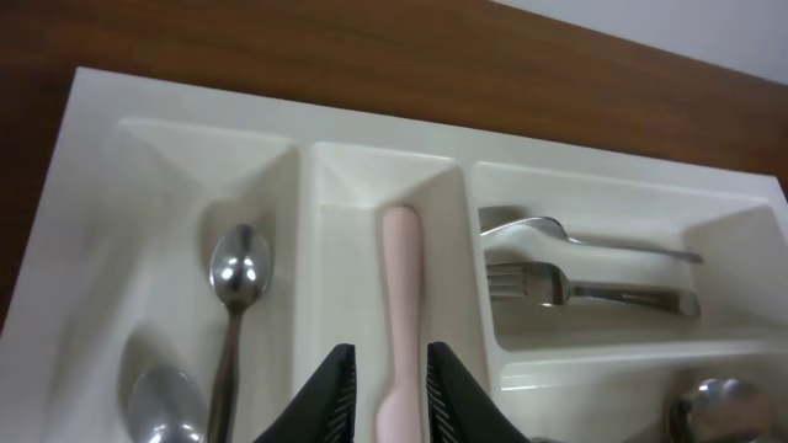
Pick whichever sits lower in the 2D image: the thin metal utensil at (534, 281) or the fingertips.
The fingertips
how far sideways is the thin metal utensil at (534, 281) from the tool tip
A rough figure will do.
Right by 3 in
